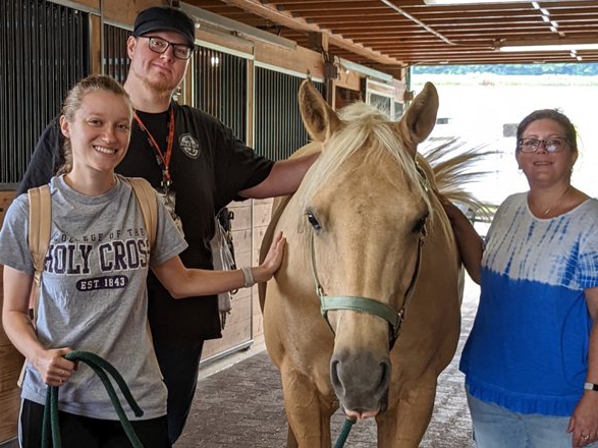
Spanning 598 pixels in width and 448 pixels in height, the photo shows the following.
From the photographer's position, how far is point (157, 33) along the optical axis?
74.1 inches

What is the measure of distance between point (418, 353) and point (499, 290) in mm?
267

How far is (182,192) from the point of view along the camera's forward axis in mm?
1943

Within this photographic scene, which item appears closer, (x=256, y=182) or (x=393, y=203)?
(x=393, y=203)

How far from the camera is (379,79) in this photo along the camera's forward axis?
7.29m

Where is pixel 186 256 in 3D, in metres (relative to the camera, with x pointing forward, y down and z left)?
(1.98, 0.09, 0.31)

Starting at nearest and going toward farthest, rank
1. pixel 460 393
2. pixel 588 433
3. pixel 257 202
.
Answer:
pixel 588 433 → pixel 460 393 → pixel 257 202

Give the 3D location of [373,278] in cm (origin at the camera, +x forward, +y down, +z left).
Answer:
(131, 10, -14)

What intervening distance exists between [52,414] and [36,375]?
0.14 metres

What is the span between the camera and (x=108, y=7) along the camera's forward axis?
11.0 feet

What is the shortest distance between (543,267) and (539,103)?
70.4 feet

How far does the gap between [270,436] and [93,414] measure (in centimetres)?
207

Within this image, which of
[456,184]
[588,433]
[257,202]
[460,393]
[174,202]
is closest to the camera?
[588,433]

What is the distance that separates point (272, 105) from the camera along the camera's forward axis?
205 inches

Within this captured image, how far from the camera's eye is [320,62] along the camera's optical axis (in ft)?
19.1

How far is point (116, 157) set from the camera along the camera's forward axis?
1.45 metres

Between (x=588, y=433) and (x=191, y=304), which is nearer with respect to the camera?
(x=588, y=433)

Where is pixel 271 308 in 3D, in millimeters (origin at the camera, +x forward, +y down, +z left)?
(2021, 241, 79)

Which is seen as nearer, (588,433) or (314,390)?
(588,433)

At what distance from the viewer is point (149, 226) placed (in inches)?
60.1

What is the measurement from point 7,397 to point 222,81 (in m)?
2.36

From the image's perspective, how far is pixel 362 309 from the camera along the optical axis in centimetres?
130

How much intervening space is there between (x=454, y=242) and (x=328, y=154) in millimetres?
821
